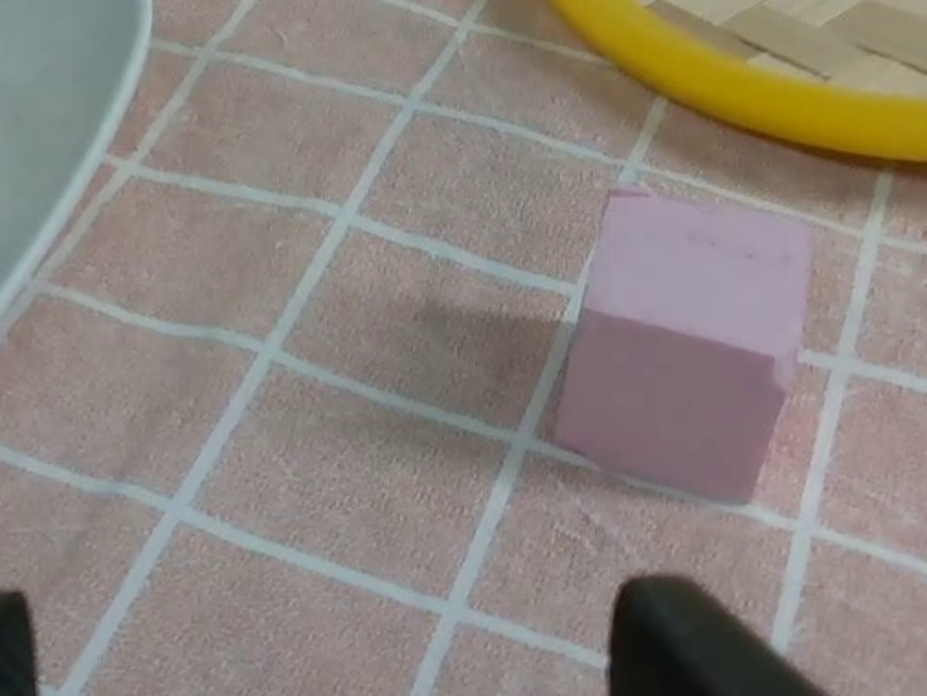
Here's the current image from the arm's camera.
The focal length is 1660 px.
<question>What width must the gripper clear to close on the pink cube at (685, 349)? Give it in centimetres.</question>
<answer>My estimate is 3.4 cm.</answer>
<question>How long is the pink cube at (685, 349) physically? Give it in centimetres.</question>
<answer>Approximately 4.9 cm.</answer>
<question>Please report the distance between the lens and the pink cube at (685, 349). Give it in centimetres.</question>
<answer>Its depth is about 26.7 cm.</answer>
